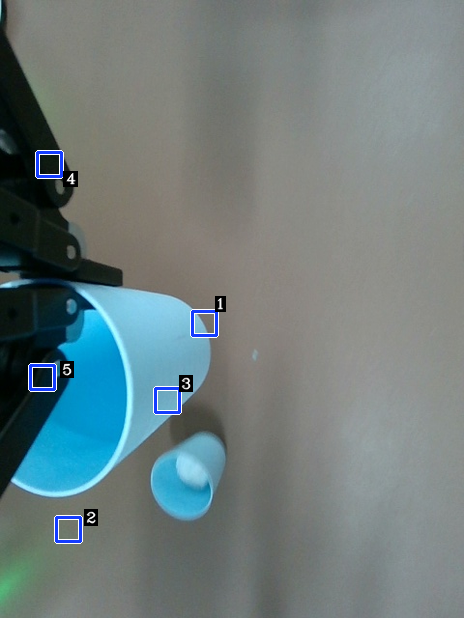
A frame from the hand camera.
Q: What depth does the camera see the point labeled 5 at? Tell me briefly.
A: Looks like 0.102 meters.
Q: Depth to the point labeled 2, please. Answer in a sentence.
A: The point labeled 2 sits about 0.579 meters away.
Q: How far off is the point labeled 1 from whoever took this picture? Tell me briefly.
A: 0.479 meters from the camera.
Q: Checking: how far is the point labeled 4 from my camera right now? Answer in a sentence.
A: I'd estimate 0.105 meters.
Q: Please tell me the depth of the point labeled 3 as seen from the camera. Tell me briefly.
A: Depth: 0.148 meters.
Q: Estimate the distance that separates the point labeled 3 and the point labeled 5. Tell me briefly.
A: Looks like 0.056 meters.
